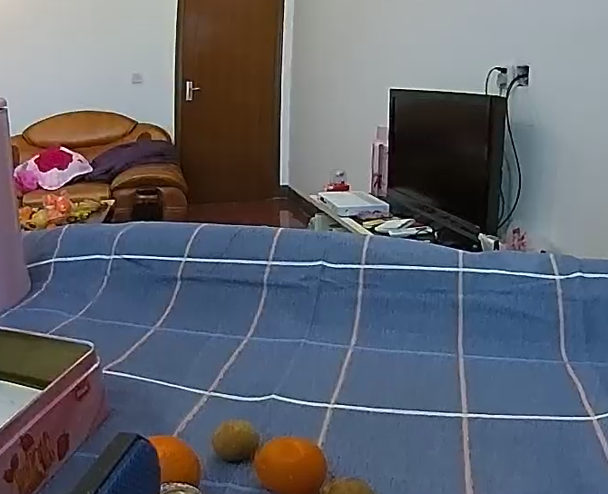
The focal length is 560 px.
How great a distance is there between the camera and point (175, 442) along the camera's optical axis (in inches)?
10.58

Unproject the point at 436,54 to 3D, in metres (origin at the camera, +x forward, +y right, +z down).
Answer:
(2.181, 0.529, -0.809)

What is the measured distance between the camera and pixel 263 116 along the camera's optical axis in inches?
177.59

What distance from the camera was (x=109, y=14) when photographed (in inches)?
153.98

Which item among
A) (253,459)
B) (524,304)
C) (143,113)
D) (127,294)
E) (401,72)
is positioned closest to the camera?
(253,459)

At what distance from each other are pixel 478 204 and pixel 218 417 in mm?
1519

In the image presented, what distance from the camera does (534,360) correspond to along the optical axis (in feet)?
1.344

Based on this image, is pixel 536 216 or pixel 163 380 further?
pixel 536 216

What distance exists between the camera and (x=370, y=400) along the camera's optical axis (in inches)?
14.50

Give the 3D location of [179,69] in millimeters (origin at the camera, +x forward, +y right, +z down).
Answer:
(4199, -1014, -1397)

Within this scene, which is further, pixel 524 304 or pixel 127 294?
pixel 127 294

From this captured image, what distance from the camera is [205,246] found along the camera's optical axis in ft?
1.804

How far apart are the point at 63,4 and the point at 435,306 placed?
4.333 m

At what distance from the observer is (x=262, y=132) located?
4.541 meters

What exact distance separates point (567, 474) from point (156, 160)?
11.967 ft

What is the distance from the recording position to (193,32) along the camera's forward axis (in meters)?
4.164

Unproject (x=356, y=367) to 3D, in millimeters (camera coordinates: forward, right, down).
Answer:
(413, 38, 91)

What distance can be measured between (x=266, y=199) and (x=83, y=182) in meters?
1.758

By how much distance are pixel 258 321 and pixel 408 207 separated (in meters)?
1.746

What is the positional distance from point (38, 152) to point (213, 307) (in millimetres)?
3603

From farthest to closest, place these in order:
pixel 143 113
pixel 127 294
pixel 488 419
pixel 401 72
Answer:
pixel 143 113 > pixel 401 72 > pixel 127 294 > pixel 488 419

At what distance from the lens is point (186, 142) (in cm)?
436.1

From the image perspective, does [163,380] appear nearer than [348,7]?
Yes
